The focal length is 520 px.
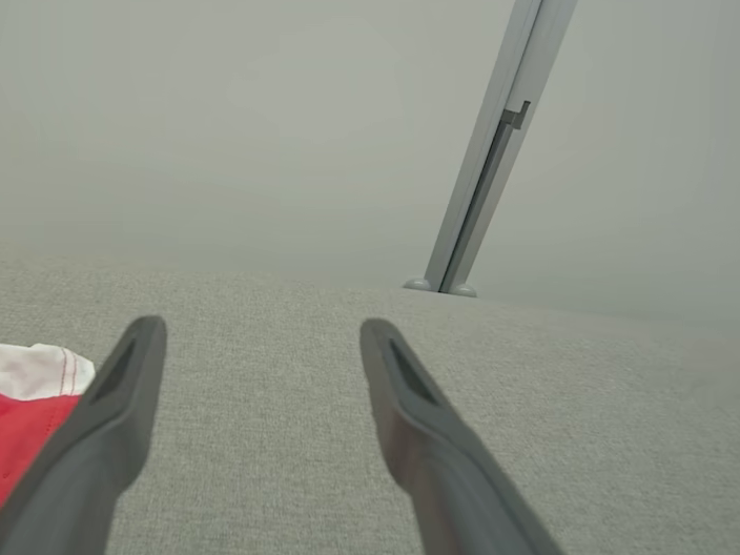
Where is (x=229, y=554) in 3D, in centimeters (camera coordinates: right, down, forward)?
(-5.5, 11.0, 19.2)

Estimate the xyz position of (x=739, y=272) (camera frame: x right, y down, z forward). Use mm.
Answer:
(539, -6, 848)

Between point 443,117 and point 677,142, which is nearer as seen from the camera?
point 443,117

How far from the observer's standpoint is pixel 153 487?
0.681 ft

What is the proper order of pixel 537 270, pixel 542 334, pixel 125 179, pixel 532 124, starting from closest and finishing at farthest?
pixel 542 334 < pixel 125 179 < pixel 532 124 < pixel 537 270

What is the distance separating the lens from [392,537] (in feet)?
0.717

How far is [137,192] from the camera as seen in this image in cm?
65.2

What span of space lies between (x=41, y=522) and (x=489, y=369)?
0.326 metres

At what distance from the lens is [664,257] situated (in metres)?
0.818

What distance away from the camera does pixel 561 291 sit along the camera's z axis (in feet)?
2.709

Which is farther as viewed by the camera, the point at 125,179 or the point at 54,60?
the point at 125,179

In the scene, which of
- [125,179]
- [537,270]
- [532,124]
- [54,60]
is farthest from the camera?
[537,270]

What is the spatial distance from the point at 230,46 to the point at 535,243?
19.24 inches

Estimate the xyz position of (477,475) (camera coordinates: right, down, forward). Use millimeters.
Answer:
(14, 27, 72)

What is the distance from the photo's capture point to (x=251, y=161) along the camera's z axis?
2.162 feet

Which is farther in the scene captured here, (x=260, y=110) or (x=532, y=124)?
(x=532, y=124)

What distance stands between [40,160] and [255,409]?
0.551 metres

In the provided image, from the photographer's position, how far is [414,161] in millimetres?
695

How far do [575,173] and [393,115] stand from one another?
260 mm

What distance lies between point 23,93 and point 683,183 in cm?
86.6

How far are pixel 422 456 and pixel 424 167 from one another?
2.133ft

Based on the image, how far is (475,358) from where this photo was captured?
1.205 ft

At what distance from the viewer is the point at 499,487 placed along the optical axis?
71 mm
